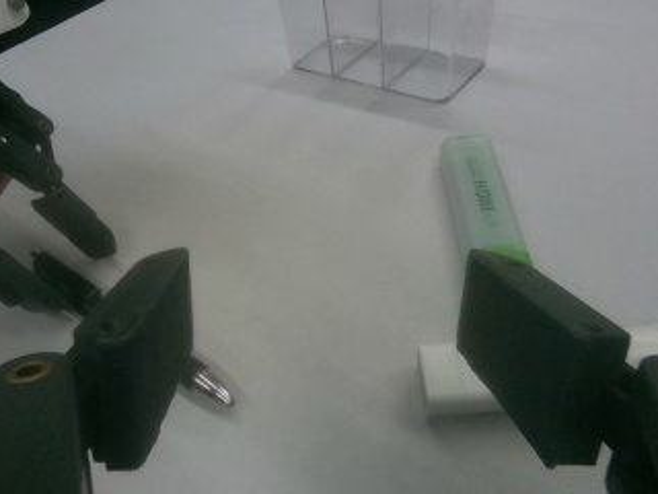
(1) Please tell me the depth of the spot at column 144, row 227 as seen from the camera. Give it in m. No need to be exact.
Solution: 0.24 m
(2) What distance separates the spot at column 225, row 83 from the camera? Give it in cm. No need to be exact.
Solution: 34 cm
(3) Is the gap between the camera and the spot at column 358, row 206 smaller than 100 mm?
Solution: No
